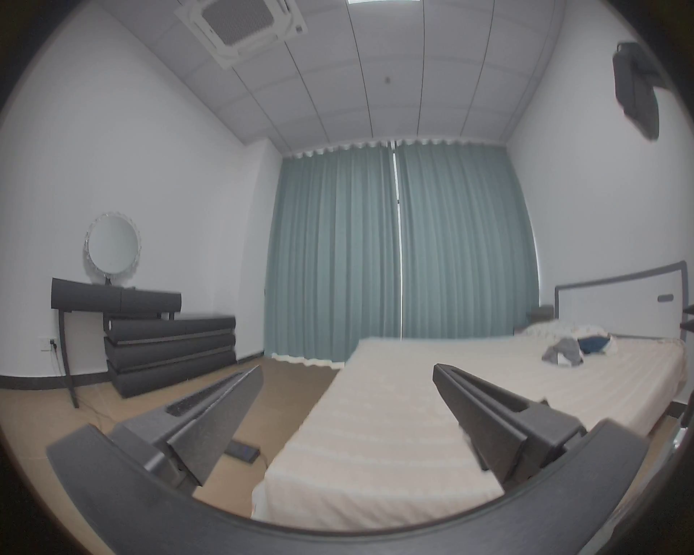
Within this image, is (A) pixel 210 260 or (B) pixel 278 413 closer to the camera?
(B) pixel 278 413

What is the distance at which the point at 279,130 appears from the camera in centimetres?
198.8

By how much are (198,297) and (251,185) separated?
1427mm

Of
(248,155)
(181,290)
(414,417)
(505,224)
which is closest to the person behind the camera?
(414,417)

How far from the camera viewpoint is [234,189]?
205.5 centimetres

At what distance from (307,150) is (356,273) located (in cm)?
200.8

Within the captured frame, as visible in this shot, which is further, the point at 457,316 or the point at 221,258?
the point at 221,258

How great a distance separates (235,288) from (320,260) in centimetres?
98.8

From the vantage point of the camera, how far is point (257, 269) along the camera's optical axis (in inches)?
84.64

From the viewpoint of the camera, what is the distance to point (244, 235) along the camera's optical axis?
1.913 m

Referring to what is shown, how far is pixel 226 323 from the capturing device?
1.653 metres

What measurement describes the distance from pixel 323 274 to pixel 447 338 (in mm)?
1508

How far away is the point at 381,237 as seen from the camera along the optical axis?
2.027 meters

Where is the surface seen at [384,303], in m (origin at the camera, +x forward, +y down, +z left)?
(1.930, 0.268, -0.401)

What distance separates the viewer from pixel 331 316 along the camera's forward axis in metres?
2.040

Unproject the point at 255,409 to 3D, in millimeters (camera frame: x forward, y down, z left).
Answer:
(978, 845, 579)

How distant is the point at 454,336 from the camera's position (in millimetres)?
1729

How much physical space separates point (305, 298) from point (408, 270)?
118.7cm

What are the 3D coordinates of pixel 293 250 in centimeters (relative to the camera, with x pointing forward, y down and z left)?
(226.1, -33.4, 64.4)

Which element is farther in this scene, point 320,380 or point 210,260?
point 210,260

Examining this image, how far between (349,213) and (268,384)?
1958 mm

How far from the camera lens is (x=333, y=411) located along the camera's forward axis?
0.481 meters

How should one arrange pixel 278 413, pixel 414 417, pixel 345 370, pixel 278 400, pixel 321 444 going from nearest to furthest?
pixel 321 444, pixel 414 417, pixel 345 370, pixel 278 413, pixel 278 400
